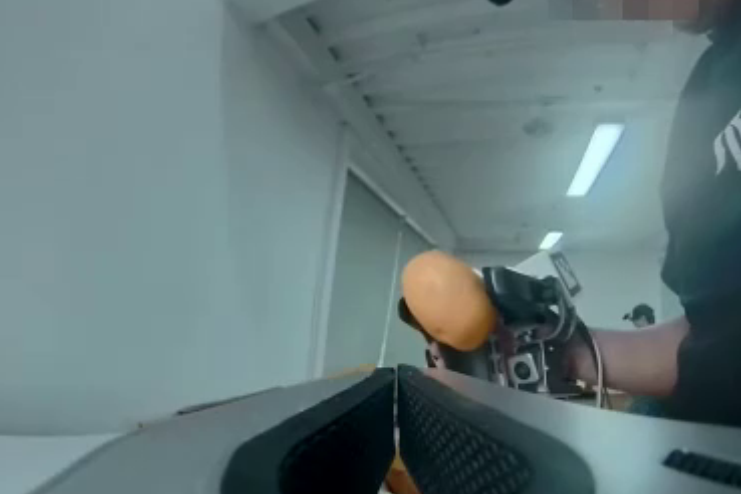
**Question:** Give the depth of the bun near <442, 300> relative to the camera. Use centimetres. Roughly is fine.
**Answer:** I'd say 22 centimetres.

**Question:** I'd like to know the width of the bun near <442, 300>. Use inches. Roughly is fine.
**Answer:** It measures about 3 inches.

